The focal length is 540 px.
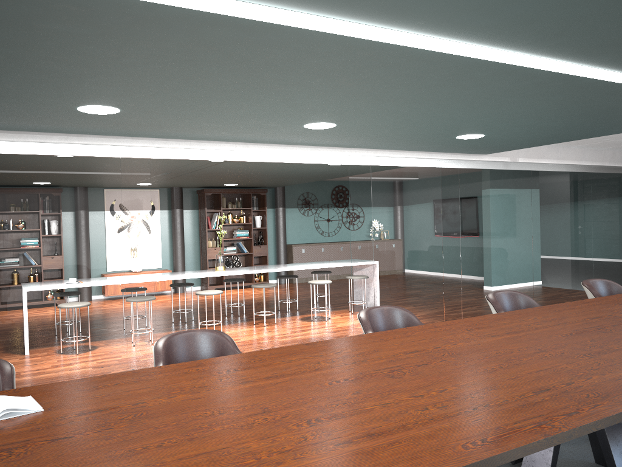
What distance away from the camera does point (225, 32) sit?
205cm

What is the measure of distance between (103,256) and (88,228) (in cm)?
25

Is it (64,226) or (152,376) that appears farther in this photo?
(64,226)

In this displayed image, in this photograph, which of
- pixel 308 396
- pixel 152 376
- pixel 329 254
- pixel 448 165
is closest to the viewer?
pixel 308 396

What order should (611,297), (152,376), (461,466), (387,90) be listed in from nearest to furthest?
1. (461,466)
2. (152,376)
3. (387,90)
4. (611,297)

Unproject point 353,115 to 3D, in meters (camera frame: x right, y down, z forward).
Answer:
(0.29, -0.82, 3.74)

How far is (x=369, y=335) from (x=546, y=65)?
5.19 ft

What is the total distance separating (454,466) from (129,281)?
12.2 ft

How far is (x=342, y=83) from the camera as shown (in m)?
2.87

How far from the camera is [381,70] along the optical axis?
8.63ft

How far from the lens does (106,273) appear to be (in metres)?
4.40

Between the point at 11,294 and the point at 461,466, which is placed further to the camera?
the point at 11,294

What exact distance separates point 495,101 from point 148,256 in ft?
9.80

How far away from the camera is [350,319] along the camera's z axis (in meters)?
7.09

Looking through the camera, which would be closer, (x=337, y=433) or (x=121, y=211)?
(x=337, y=433)

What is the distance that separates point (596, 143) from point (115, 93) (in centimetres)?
620

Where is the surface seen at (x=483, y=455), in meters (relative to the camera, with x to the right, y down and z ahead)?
(0.43, 0.56, 1.35)

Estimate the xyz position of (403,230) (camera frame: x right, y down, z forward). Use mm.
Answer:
(1011, -30, 5918)

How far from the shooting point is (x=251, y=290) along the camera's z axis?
34.3 ft

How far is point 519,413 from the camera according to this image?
1.63 m

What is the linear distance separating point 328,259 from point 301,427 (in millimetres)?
10261

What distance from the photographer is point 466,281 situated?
252 inches

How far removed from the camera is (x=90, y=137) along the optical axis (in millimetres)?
4249
